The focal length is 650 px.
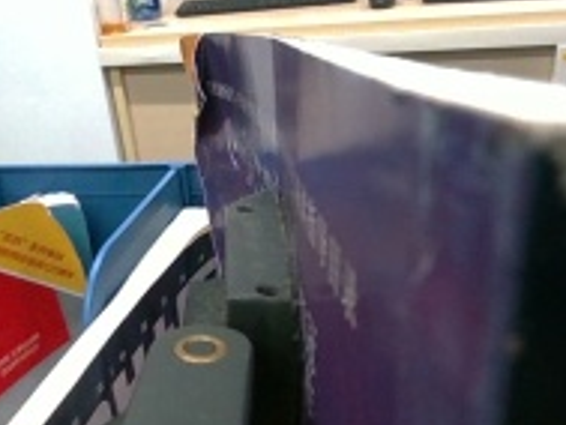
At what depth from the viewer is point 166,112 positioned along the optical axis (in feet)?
4.833

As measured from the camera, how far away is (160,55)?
1385 millimetres

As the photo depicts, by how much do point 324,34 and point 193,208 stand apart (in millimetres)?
1141

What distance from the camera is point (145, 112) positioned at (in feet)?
4.860

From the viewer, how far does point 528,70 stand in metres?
1.258

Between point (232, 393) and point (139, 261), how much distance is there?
141 mm

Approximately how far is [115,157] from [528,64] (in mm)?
902

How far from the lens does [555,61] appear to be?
1.245m

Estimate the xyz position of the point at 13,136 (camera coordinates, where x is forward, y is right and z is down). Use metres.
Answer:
(1.498, -0.637, -0.180)

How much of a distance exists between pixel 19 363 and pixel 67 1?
1.287 meters

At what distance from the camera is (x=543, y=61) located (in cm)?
124.9

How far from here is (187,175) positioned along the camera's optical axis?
240 millimetres

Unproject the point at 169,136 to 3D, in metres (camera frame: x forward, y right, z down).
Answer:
(1.496, -0.265, -0.177)

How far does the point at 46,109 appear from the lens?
146.1cm

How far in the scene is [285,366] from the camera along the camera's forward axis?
0.088 meters

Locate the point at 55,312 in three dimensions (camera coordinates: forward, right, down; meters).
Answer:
(0.246, -0.088, 0.039)

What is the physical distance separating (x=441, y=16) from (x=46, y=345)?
4.028ft
